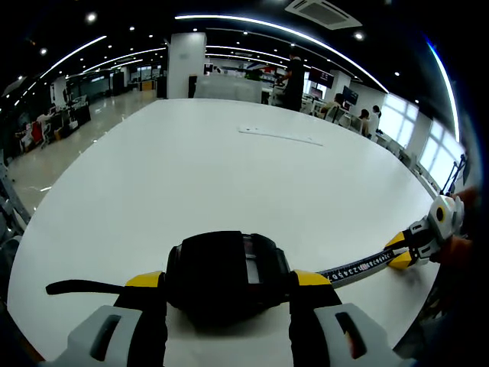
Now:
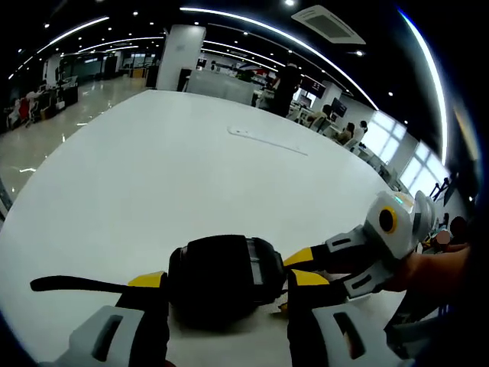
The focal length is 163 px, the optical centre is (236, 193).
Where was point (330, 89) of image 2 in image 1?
[339, 77]
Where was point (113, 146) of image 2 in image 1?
[124, 157]
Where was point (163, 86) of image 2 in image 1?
[174, 94]
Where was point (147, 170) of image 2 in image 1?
[157, 177]
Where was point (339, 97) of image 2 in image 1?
[349, 84]
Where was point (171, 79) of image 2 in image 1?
[180, 88]
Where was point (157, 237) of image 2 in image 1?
[166, 239]
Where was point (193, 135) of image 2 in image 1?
[203, 138]
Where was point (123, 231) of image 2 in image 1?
[134, 235]
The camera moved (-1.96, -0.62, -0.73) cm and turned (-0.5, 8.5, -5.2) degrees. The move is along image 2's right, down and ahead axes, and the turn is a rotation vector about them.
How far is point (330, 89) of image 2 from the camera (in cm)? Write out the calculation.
Same point in image 1: (339, 77)
Lens distortion: too large to triangulate
Estimated depth ≈ 443.9 cm
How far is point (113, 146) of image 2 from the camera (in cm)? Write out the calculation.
Same point in image 1: (124, 157)
Lens distortion: too large to triangulate
Estimated depth ≈ 25.1 cm
